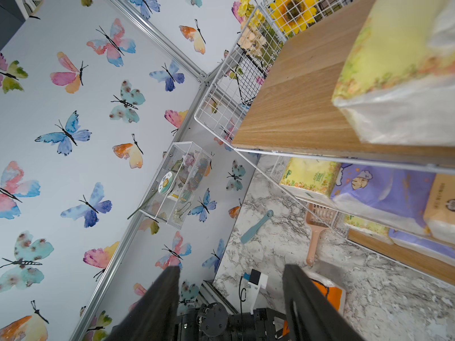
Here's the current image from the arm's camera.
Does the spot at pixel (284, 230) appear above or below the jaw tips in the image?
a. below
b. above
b
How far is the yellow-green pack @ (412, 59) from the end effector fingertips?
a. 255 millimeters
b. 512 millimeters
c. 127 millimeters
c
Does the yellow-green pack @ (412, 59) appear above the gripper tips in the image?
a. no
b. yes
b
